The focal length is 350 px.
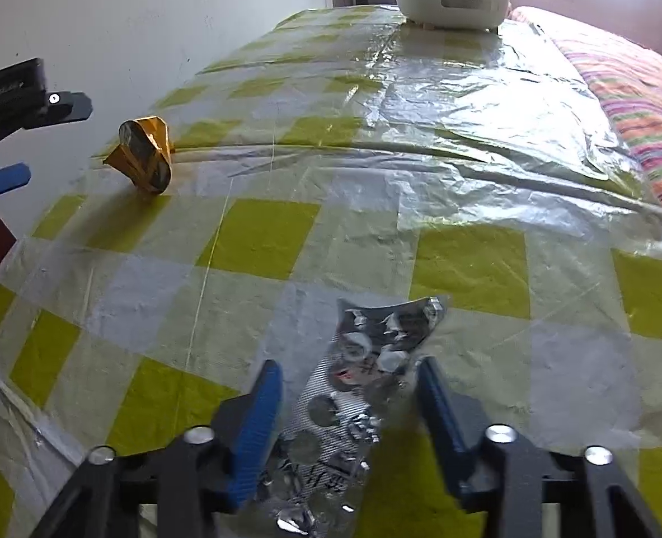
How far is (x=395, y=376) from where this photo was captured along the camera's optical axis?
0.119 m

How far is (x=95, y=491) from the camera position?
5.0cm

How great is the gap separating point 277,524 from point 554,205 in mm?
213

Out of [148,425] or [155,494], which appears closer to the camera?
[155,494]

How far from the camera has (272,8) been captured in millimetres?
851

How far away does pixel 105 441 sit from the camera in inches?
4.55

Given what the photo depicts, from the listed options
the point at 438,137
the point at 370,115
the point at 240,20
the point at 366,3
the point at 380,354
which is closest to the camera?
the point at 380,354

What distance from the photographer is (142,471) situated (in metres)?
0.064

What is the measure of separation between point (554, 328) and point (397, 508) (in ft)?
0.323

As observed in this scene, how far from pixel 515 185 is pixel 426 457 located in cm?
16.5

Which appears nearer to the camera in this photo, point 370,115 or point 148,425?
point 148,425

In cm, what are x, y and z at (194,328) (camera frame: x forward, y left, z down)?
(14.9, 6.4, 2.7)

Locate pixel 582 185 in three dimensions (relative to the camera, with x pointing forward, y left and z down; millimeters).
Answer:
(182, -168, -60)

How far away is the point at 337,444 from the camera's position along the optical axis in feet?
0.346

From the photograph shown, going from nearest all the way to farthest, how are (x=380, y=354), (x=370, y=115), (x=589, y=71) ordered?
(x=380, y=354), (x=370, y=115), (x=589, y=71)

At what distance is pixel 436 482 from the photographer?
9.6cm

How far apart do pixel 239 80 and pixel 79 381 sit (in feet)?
1.226

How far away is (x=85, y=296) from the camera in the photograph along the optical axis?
0.570ft

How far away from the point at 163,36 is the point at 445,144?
0.678 meters

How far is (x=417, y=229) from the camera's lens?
0.171 metres

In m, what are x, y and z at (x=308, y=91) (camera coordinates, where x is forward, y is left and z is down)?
(0.311, 0.024, -0.177)

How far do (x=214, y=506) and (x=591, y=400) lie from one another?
0.450 ft

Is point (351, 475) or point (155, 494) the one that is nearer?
point (155, 494)
